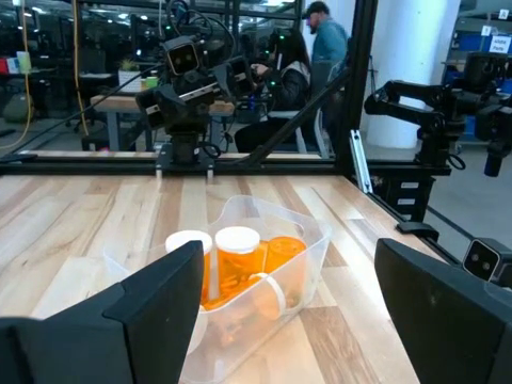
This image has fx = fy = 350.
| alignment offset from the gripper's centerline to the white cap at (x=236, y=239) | Left: 1.5 in, down: 4.4 in. |
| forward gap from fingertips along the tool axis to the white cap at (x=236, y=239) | 8.9 in. |
